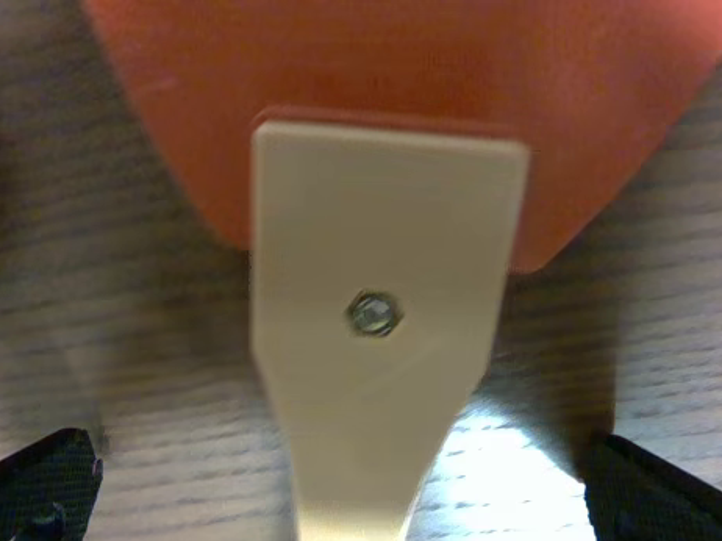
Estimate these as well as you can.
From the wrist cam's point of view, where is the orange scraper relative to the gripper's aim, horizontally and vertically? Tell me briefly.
Move 0 centimetres right and 6 centimetres up to align with the orange scraper.
